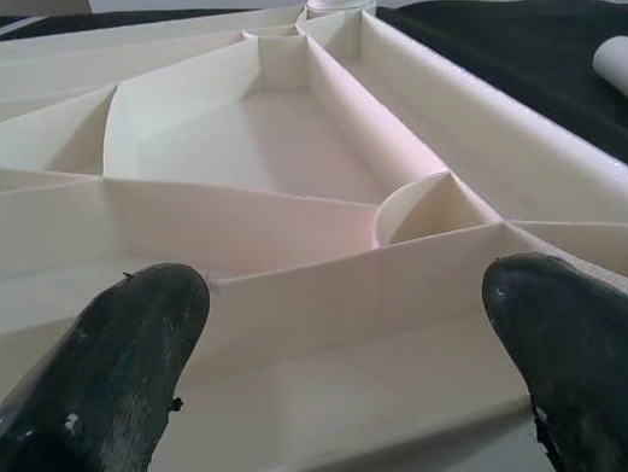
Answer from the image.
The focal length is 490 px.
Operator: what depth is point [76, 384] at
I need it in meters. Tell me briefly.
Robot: The z-distance from the camera to point [76, 384] is 0.060 m.
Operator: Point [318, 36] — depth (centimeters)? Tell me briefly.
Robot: The distance from the camera to point [318, 36] is 32.2 cm.
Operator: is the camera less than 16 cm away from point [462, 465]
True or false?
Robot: True.
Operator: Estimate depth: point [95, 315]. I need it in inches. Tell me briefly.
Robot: Point [95, 315] has a depth from the camera of 2.8 in.
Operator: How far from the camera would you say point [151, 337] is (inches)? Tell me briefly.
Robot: The camera is separated from point [151, 337] by 2.9 in.
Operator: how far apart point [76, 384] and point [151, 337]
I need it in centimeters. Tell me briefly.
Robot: The distance from point [76, 384] to point [151, 337] is 1.5 cm.
